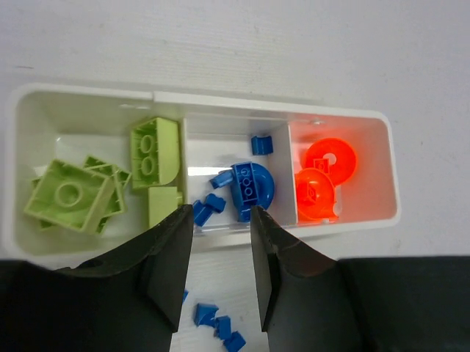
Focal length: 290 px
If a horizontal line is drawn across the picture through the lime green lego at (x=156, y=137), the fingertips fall below it.
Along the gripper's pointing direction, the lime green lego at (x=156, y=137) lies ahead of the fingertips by 7.1 centimeters.
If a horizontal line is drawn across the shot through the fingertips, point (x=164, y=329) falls below it.
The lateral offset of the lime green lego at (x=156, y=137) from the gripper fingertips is 5.2 centimeters to the left.
